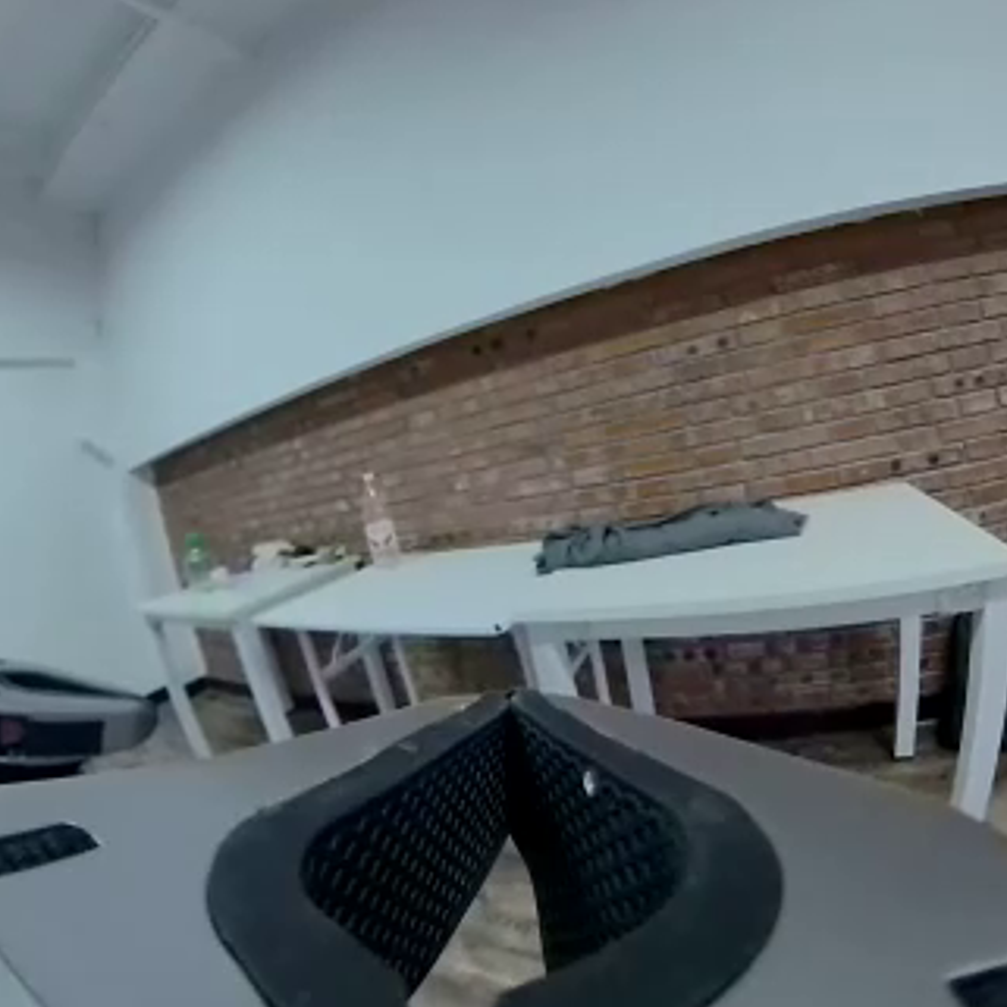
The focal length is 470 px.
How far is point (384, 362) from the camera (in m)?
1.652
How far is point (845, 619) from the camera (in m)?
0.579
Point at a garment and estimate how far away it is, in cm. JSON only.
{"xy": [669, 531], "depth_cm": 92.4}
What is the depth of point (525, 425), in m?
1.454
